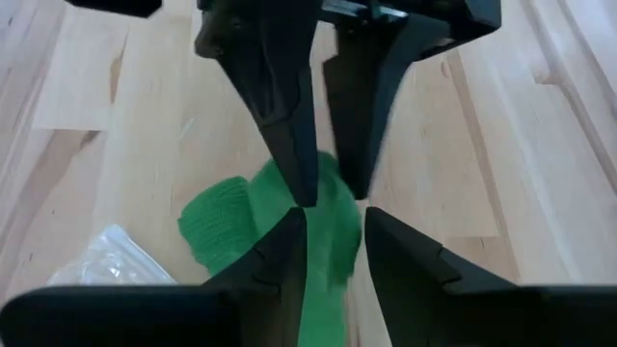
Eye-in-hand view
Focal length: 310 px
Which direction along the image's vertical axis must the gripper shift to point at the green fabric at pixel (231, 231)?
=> Down.
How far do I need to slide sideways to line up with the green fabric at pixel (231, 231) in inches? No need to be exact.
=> Left: 2 inches.
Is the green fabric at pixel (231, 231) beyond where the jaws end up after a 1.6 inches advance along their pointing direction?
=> No.
